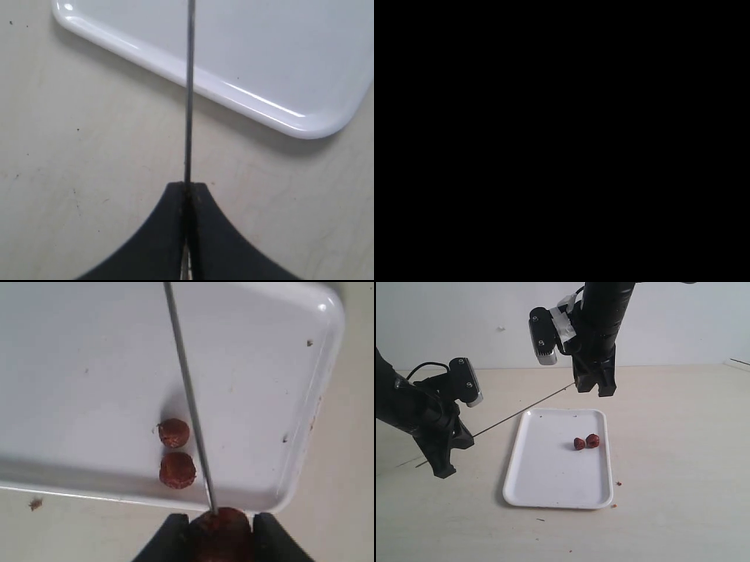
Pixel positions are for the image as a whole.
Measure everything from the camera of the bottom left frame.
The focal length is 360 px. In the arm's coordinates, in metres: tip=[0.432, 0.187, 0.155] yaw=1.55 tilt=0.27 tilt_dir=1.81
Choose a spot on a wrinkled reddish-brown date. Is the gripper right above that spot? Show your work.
Wrinkled reddish-brown date: at (220, 552)
Going straight down, the gripper lands at: (222, 541)
Error right in the picture: about -0.004 m
Error up in the picture: about 0.002 m
Picture right, in the arm's axes = (cos(yaw), sin(yaw)) = (cos(1.55), sin(1.55)) = (0.021, 1.000)
Picture up, in the arm's axes = (-sin(yaw), cos(yaw)) = (-1.000, 0.021)
Move = error right * picture right + error up * picture up = -0.004 * (0.021, 1.000) + 0.002 * (-1.000, 0.021) = (-0.002, -0.004) m
Target = tip + move = (0.432, 0.187) + (-0.002, -0.004) = (0.430, 0.183) m
Distance to move = sqrt((-0.002)^2 + (-0.004)^2) = 0.004 m
Lined up (within 0.02 m)? 0.004 < 0.02, so yes
